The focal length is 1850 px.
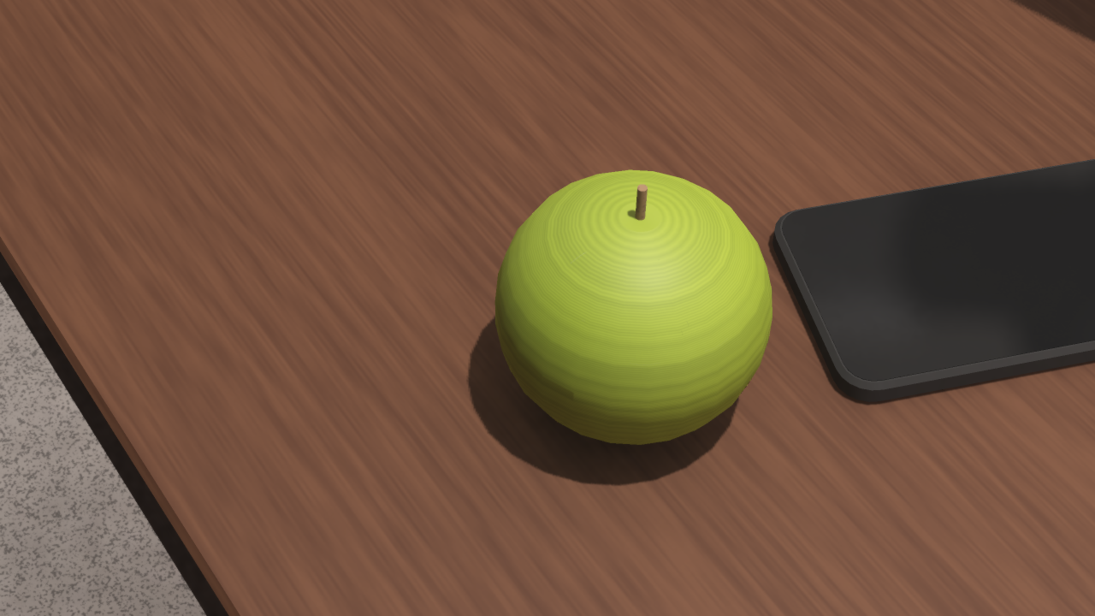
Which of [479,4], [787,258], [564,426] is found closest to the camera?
[564,426]

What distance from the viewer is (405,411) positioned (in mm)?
506

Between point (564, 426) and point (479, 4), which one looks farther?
point (479, 4)

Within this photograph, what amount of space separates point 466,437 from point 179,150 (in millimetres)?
144

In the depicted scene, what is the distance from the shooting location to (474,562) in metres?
0.474

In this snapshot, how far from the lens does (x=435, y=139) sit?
0.579 meters

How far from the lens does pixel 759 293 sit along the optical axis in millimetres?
470

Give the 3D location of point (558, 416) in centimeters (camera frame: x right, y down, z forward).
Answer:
(0.3, 2.8, 47.7)

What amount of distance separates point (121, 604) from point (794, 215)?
2.444 ft

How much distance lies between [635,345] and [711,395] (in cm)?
2.7

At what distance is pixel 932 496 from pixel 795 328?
2.61 inches

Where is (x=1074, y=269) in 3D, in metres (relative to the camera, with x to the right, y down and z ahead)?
(0.152, -0.011, 0.535)

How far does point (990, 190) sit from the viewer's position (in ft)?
1.824

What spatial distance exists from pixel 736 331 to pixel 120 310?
0.595 feet

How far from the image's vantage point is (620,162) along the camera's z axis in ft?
1.880

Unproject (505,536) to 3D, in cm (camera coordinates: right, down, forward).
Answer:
(-1.1, 5.9, 47.9)

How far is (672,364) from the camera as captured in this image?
0.456 metres

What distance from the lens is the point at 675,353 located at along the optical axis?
0.455 m

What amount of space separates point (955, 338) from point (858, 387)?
3.3 centimetres

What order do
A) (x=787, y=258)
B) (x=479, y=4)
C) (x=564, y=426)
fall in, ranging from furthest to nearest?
(x=479, y=4) → (x=787, y=258) → (x=564, y=426)

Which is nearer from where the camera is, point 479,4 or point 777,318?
point 777,318

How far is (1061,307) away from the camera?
1.722ft

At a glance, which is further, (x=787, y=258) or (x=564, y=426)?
(x=787, y=258)
